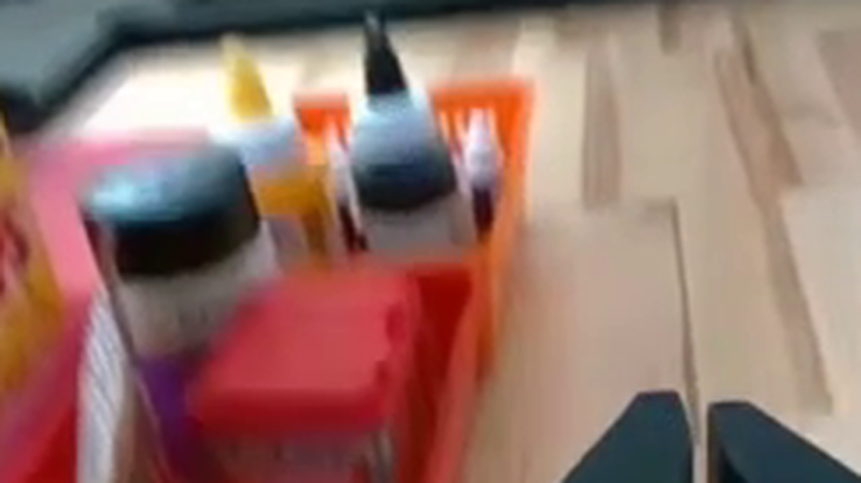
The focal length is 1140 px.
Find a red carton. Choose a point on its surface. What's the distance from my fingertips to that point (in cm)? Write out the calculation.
Where the fingertips would meet: at (697, 445), depth ~ 11.0 cm
Red carton: at (306, 390), depth ~ 25.2 cm
Forward = object depth - fingertip depth = 25.2 - 11.0 = 14.2 cm
Right of the fingertips ~ -7.4 cm
Down from the fingertips ~ 1.3 cm
Distance = sqrt(forward**2 + right**2 + down**2) = sqrt(14.2**2 + (-7.4)**2 + 1.3**2) = 16.1 cm
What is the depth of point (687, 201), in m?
0.477
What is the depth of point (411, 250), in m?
0.384
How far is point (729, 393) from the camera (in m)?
0.369
